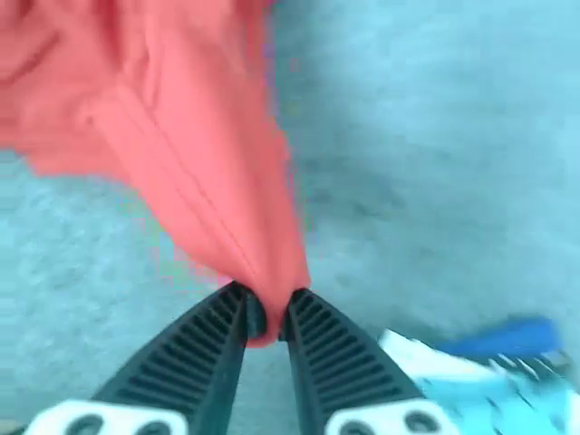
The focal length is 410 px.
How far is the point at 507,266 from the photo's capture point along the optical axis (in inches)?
12.37

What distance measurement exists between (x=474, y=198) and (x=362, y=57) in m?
0.129

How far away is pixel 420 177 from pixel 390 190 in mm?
23

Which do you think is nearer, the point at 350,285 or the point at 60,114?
the point at 60,114

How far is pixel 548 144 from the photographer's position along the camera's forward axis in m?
0.299

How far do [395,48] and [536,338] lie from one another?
0.786 ft

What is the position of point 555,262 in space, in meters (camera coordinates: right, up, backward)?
(0.202, -0.035, -0.323)

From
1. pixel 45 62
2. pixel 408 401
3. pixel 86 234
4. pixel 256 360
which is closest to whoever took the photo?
pixel 408 401

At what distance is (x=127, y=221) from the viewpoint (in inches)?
9.92

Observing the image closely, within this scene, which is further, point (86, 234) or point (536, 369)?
point (536, 369)

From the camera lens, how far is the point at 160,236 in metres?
0.258

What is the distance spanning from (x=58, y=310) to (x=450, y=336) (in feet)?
0.899

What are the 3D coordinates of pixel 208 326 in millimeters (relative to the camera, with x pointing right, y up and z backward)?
(-23, -28, -105)

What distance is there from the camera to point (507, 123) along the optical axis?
0.289 m

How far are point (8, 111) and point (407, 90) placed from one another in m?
0.232

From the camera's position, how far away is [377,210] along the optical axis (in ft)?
0.929

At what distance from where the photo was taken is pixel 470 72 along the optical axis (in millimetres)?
275

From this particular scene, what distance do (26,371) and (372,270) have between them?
23.3 centimetres

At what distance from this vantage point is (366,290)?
0.293 meters

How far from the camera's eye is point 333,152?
0.269m

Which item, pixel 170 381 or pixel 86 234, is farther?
pixel 86 234

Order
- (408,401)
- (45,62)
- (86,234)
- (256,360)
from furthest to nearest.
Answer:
(256,360) → (86,234) → (45,62) → (408,401)

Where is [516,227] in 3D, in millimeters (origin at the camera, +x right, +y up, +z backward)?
(163, -7, -309)
